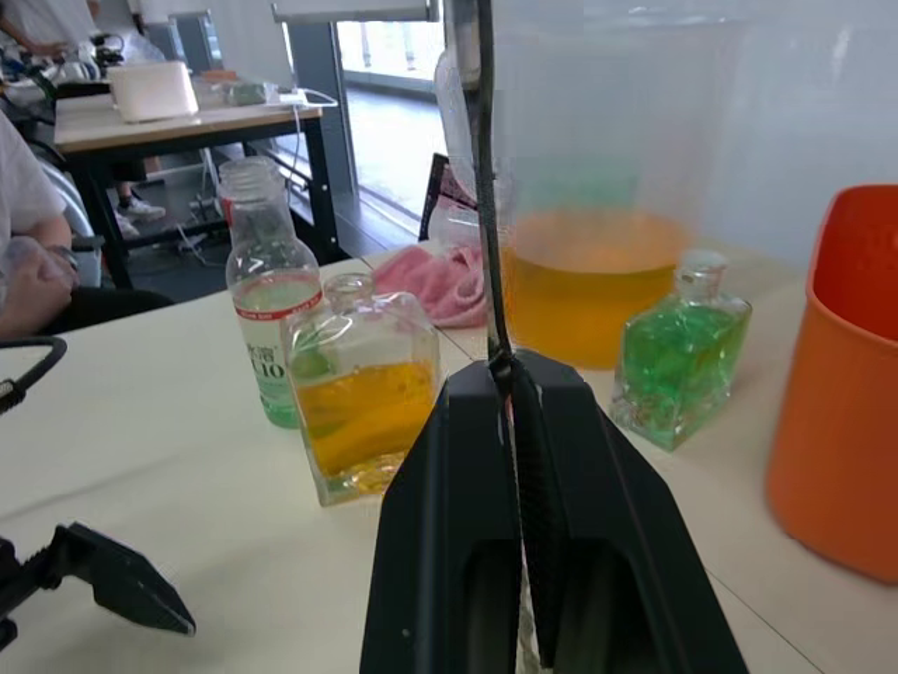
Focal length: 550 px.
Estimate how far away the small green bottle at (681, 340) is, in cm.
38.5
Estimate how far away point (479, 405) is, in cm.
7.4
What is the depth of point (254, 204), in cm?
35.7
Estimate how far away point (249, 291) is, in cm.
37.4
